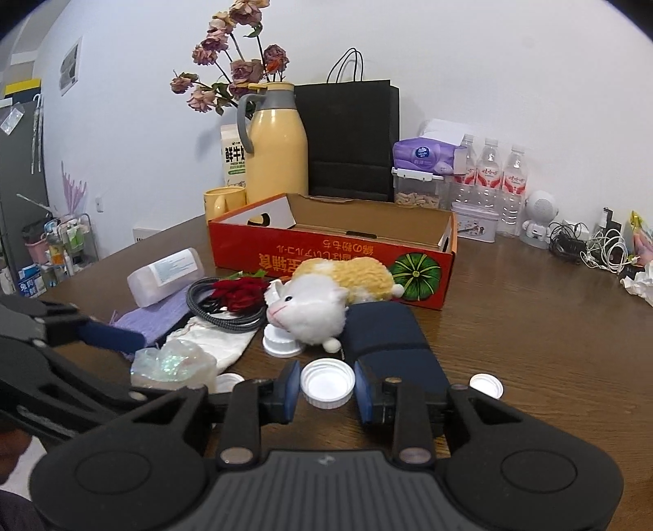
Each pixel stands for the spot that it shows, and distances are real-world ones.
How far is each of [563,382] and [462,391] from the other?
0.754ft

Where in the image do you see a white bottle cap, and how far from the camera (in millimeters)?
(327, 383), 136 millimeters

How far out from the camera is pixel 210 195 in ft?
1.908

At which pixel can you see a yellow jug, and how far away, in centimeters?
(277,155), 55.6 centimeters

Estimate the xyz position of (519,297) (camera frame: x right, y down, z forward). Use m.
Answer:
(0.265, 0.004, 0.359)

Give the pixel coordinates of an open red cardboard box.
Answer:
(327, 253)

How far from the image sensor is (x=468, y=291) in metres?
0.371

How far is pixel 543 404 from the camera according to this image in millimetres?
197

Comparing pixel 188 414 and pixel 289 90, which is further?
pixel 289 90

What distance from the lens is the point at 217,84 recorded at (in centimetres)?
62.1

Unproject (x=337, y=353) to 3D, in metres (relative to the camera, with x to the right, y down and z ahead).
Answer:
(0.009, 0.051, 0.259)

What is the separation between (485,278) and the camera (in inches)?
16.04

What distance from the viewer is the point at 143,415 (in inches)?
2.65

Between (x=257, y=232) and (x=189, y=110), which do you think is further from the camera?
(x=189, y=110)

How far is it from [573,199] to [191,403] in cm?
83.3

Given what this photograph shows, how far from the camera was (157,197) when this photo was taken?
1.092 meters

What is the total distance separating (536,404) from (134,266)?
0.578 m

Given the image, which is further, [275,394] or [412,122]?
[412,122]

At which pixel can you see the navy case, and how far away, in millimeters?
[383,331], 238 millimeters

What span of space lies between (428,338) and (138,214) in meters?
1.400

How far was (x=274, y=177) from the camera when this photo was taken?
1.891 feet
